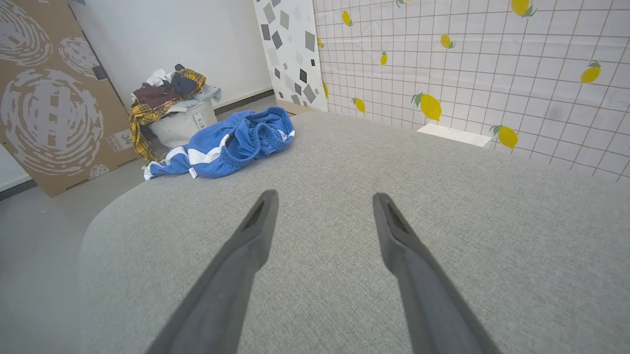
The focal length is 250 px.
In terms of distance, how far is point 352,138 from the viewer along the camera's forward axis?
40.2cm

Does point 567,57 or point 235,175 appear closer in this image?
point 235,175

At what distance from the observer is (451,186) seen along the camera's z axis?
0.261 metres

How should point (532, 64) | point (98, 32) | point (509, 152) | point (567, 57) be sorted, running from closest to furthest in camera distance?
point (567, 57) → point (532, 64) → point (509, 152) → point (98, 32)

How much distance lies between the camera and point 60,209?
3.802 ft

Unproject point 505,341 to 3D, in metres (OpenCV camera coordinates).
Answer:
(0.113, 0.098, 0.141)

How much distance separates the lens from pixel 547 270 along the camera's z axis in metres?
0.170

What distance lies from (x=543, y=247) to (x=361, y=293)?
5.80 inches

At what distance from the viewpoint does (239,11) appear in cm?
166.3

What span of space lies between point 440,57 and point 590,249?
2.423ft

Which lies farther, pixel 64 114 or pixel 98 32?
pixel 98 32

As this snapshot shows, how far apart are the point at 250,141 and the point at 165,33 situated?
1.622 m

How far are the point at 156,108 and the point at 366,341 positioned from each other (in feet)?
4.540

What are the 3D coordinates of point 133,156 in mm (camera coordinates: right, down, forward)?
(-1072, -121, 1440)

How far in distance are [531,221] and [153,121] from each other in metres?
1.452

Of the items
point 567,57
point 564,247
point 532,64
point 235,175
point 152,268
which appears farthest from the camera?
point 532,64

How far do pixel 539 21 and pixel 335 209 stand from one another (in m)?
0.704

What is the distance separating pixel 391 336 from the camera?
0.155 meters

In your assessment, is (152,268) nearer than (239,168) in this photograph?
Yes

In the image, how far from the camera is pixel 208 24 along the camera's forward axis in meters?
1.594

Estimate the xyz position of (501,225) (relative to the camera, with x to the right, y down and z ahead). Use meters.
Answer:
(0.162, 0.042, 0.209)

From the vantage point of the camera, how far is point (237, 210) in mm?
292

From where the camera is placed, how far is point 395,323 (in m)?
0.161
